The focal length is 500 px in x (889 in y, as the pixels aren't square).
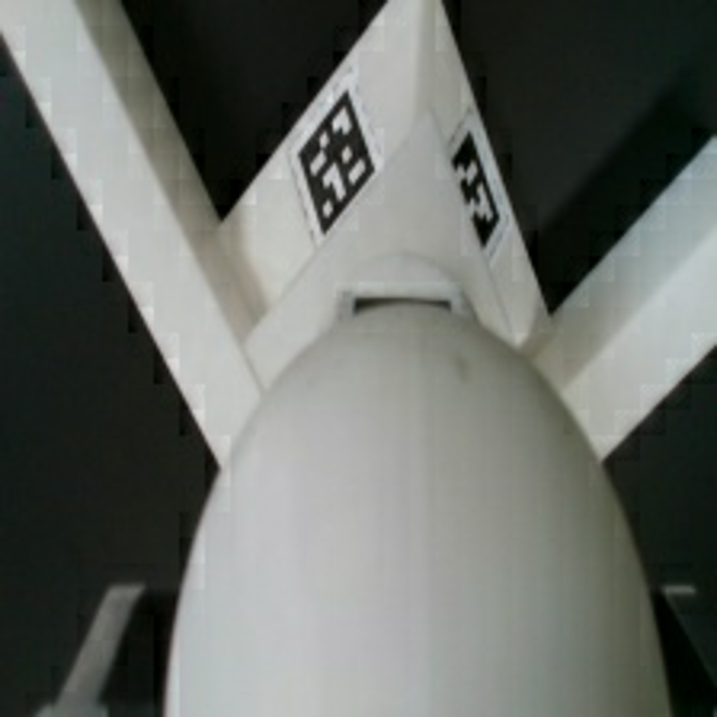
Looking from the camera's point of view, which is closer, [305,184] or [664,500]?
[305,184]

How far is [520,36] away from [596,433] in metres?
0.079

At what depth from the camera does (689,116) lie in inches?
6.93

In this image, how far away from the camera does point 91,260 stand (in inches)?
7.27

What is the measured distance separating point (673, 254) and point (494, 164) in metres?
0.058

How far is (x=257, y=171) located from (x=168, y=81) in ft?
0.110

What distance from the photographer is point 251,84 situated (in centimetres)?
17.3

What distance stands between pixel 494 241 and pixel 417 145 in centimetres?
6.2

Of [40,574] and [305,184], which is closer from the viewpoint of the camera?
[305,184]

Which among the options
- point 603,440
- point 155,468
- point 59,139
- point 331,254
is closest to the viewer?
point 331,254

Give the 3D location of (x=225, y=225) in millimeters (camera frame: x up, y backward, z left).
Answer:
(25, -176, 48)

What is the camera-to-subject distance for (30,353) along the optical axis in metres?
0.191

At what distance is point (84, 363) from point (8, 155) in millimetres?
48

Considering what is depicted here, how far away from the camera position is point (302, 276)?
0.411 ft

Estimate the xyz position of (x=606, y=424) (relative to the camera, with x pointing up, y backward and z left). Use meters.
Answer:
(-0.013, -0.165, -0.079)

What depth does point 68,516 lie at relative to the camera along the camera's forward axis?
0.205 meters

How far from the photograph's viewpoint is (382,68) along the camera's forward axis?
0.526ft

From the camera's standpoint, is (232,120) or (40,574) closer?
(232,120)

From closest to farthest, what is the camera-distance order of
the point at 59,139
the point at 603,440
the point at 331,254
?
the point at 331,254 → the point at 59,139 → the point at 603,440

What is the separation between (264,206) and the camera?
173 millimetres

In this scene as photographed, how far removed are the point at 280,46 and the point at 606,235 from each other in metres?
0.122

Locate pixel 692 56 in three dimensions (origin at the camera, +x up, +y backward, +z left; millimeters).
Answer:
(57, -172, -112)

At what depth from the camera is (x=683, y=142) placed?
17.8 cm
